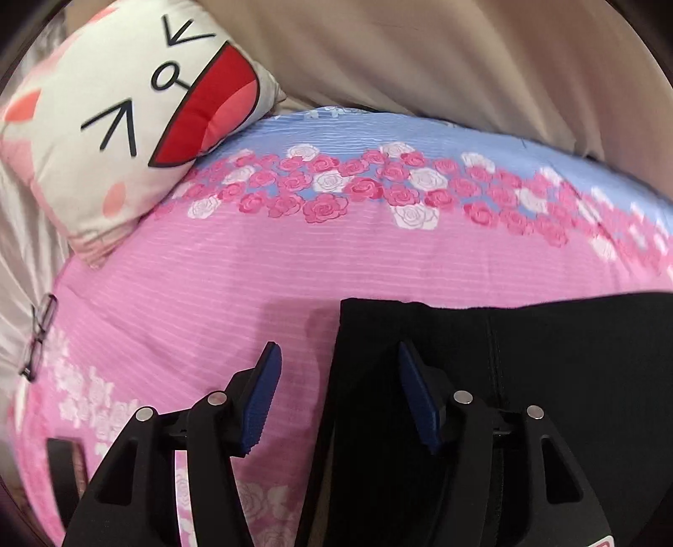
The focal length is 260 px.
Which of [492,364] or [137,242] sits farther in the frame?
[137,242]

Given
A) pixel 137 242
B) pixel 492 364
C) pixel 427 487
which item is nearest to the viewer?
pixel 427 487

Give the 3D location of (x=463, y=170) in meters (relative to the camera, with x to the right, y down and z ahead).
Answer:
(0.124, -0.109, 0.217)

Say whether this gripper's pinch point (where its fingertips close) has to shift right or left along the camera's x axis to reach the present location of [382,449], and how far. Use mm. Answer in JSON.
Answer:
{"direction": "right", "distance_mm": 21}

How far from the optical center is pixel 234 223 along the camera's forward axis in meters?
0.20

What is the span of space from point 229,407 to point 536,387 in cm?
14.3

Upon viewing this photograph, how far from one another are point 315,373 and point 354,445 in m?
0.04

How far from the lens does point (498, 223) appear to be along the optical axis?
172mm

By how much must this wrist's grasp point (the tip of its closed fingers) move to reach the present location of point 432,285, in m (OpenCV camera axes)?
(0.057, -0.033, 0.017)

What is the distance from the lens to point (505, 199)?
18.8 cm

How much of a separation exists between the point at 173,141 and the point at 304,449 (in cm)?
31.4

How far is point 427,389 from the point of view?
0.08 meters

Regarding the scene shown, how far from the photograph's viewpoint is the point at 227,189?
0.784ft

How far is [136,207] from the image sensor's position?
22.5 cm

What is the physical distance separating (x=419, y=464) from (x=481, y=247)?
141mm

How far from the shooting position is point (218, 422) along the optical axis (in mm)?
64

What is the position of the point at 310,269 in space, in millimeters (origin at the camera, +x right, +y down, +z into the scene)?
(-17, -8, 165)

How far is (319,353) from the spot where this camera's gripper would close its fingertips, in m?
0.009

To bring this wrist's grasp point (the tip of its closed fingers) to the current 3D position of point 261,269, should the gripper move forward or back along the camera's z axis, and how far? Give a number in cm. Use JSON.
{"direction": "forward", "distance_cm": 3.9}

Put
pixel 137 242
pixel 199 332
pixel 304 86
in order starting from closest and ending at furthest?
pixel 199 332
pixel 137 242
pixel 304 86

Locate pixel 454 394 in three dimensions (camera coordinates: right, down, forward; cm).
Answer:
(3.9, 3.7, 7.5)

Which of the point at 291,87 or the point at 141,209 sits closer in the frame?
the point at 141,209

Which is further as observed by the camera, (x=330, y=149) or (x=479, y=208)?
(x=330, y=149)

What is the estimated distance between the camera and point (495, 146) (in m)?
0.24

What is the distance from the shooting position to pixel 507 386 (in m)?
0.10

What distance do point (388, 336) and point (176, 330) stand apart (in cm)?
13.4

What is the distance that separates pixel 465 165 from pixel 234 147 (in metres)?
0.29
